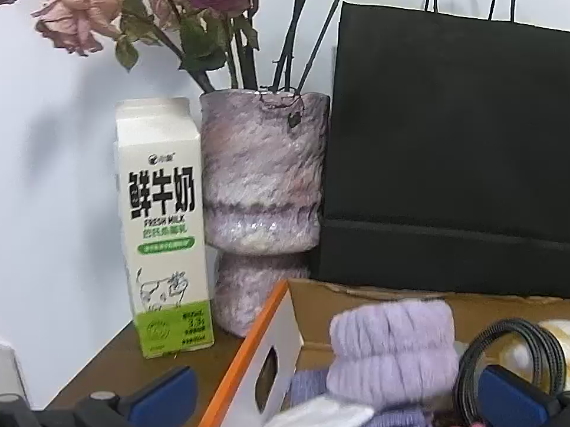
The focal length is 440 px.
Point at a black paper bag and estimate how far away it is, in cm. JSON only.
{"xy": [467, 129], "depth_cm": 36.0}
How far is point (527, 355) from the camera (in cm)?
24.7
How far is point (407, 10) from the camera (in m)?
0.34
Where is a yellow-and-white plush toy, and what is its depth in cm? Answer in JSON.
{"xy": [516, 356], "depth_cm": 25.4}
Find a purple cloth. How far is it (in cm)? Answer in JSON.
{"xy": [411, 324], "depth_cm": 23.2}
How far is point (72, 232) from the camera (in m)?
0.53
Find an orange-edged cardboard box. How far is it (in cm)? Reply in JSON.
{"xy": [287, 340], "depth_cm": 36.3}
